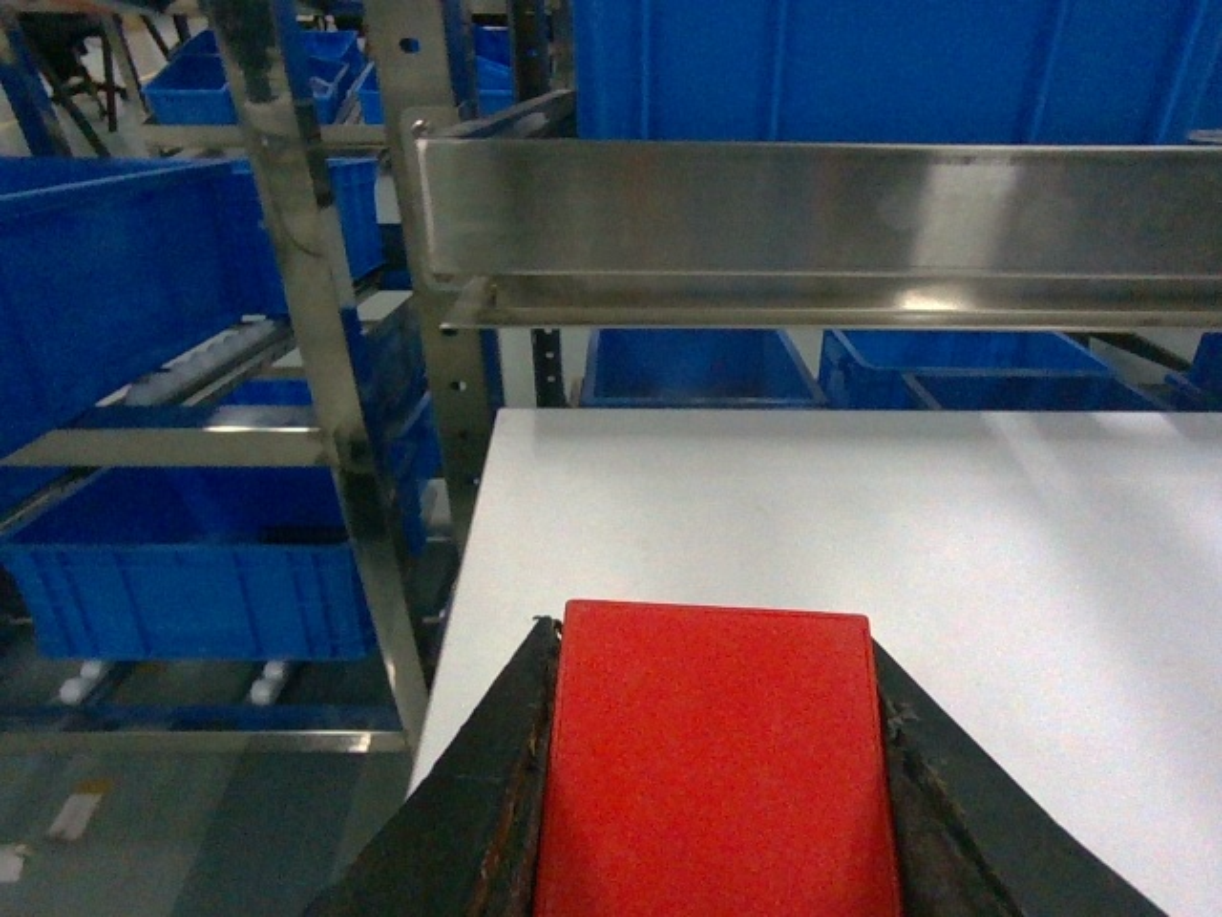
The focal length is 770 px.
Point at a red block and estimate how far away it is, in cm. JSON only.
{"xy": [711, 767], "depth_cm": 7.7}
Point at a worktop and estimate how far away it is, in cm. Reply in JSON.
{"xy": [993, 537], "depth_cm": 43.1}
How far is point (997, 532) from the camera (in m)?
0.435
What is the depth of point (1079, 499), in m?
0.456
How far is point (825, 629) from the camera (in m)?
0.086
